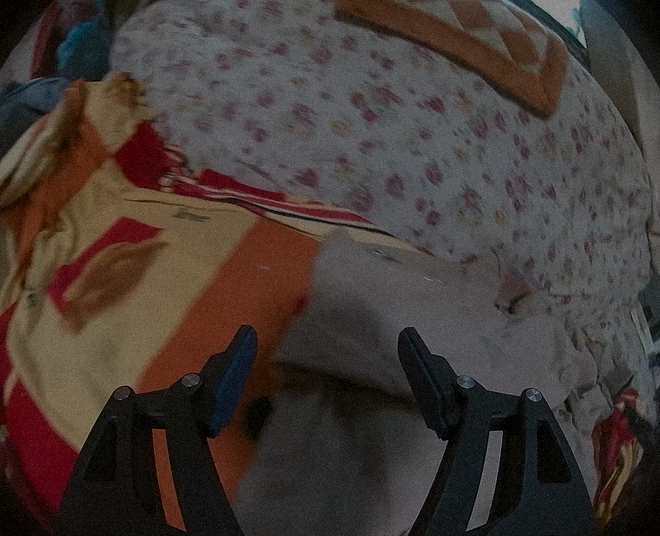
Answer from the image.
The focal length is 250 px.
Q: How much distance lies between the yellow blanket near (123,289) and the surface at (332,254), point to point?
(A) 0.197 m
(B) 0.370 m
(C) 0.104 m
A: A
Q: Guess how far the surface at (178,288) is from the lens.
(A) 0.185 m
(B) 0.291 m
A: A
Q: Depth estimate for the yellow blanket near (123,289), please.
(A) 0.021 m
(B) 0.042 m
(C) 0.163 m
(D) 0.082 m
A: C
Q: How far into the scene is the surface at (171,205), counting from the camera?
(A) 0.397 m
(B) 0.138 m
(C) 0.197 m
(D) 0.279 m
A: D
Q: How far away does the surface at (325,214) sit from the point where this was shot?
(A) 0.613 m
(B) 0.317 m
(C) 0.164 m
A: B
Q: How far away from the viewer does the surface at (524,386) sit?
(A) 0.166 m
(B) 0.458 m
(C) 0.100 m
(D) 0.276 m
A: A
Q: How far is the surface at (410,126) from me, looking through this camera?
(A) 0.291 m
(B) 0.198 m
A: A
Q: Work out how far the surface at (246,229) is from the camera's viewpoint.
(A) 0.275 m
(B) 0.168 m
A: A
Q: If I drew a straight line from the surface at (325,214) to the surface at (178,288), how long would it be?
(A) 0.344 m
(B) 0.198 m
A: B
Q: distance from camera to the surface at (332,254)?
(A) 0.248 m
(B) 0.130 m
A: A
